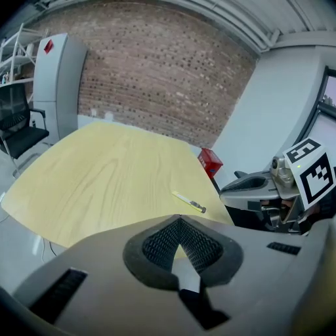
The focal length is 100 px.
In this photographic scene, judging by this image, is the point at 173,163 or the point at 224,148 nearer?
the point at 173,163

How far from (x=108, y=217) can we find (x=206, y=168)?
112.0 cm

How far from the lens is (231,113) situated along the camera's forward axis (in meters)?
1.381

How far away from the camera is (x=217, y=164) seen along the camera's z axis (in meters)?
1.085

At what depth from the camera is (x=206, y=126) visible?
1.550 m

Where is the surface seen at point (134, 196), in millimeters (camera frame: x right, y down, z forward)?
(-75, 61, 211)

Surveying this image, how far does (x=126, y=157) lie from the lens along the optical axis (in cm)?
30.5

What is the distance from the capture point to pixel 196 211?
22.3 cm

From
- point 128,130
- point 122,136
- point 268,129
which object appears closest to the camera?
point 122,136

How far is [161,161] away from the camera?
350 millimetres

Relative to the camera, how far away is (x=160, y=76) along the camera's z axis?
1.069m

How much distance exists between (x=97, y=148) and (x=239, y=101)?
2.004 metres

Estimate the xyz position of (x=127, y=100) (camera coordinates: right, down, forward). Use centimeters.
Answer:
(-61.2, -97.9, 124.8)

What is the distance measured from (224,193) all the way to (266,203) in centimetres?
7.2

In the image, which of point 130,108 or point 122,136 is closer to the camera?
point 122,136

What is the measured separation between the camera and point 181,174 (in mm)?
325

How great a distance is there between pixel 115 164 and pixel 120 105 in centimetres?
149.0
